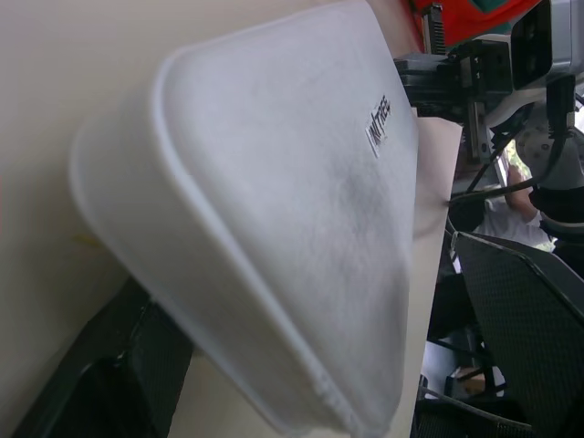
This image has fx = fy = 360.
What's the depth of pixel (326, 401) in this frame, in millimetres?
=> ~61 millimetres
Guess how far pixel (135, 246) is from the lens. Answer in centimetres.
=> ~5.8 centimetres
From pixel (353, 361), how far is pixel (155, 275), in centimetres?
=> ~4.0 centimetres
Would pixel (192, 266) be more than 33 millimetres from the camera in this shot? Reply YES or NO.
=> YES
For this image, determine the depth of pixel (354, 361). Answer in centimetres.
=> ~6.9 centimetres
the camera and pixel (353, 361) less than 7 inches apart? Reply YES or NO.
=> YES
